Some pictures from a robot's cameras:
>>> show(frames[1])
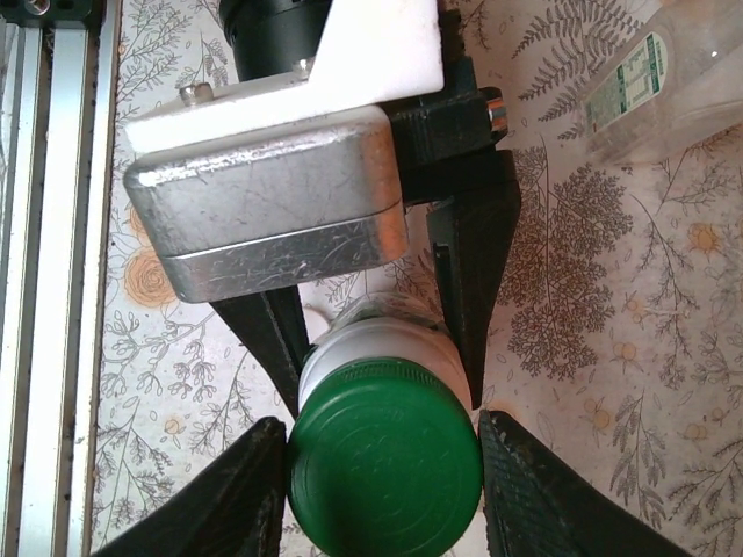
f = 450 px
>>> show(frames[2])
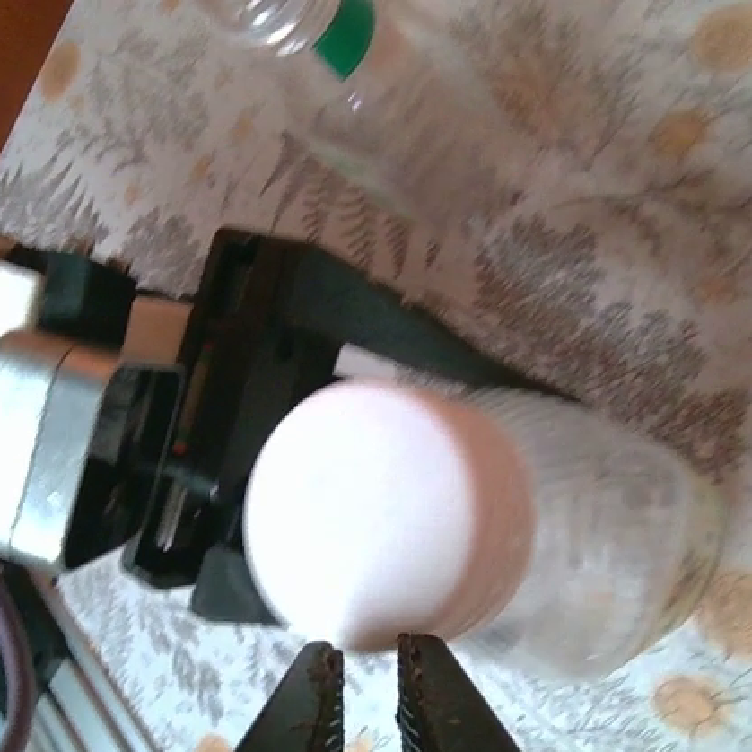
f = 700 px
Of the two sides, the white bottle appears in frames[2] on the right.
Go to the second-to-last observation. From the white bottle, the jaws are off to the left as seen in the photo.
